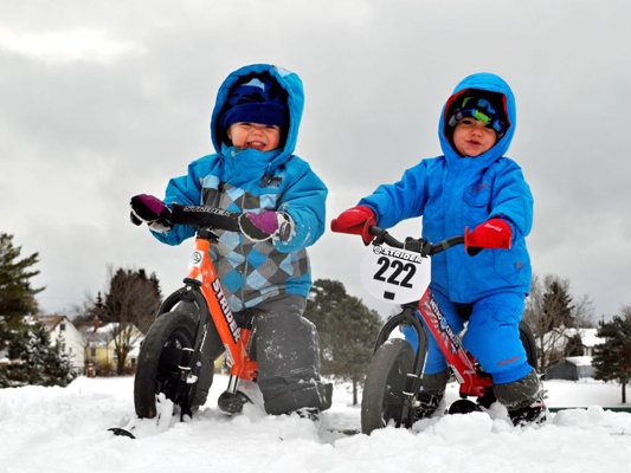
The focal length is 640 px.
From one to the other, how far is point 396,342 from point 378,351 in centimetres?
10

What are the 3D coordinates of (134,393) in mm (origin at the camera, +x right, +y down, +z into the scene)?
(-849, 736, 3041)

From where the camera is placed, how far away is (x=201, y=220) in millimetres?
3166

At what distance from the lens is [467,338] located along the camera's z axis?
3402 mm

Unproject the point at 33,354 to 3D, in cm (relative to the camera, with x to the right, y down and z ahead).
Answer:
(-957, 400, 2208)

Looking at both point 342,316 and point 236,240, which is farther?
point 342,316

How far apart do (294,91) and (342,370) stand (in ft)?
59.4

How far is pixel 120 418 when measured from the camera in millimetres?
3164

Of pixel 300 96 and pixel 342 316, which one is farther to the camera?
pixel 342 316

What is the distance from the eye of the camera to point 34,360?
21998 millimetres

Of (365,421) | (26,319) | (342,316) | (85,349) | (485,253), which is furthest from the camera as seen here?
(85,349)

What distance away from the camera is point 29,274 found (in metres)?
27.6

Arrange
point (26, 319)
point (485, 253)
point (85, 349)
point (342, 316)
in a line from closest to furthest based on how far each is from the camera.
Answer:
point (485, 253), point (342, 316), point (26, 319), point (85, 349)

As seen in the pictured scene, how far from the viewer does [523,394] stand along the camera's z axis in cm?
329

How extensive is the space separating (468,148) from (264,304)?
56.0 inches

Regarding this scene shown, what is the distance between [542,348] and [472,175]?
87.1ft

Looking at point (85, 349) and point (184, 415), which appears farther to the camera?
point (85, 349)

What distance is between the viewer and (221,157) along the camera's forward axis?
3815mm

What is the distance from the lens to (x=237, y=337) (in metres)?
3.51

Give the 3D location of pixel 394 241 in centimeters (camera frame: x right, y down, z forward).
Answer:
(38, 3, 305)

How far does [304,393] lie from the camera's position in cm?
336

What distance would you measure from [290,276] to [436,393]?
104cm

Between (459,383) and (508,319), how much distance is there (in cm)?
46
